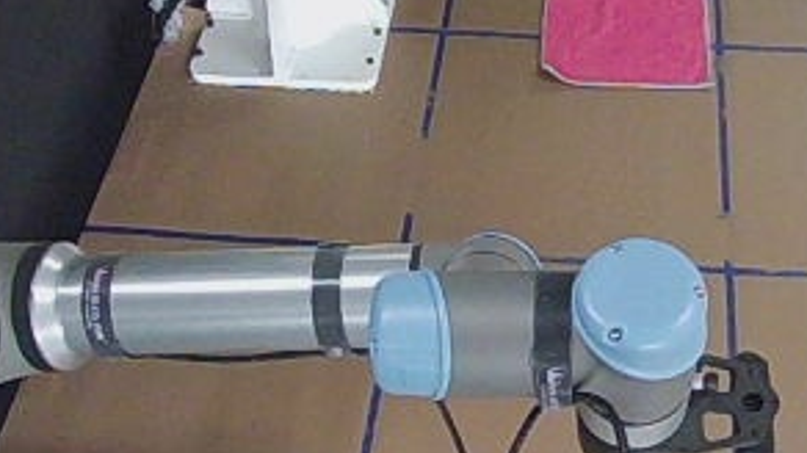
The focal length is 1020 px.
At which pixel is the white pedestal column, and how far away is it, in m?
(286, 4), 1.362 m
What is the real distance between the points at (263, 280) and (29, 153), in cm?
75.8
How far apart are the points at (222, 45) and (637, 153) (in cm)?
60.5
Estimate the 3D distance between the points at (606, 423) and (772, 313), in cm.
60.4
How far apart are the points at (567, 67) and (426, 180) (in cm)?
27.6
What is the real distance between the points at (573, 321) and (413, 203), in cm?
75.7
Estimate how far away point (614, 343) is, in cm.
55.4
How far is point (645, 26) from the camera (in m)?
1.480
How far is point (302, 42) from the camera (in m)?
1.427
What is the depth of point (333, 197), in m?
1.297
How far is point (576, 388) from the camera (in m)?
0.586
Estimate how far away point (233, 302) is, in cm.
71.0
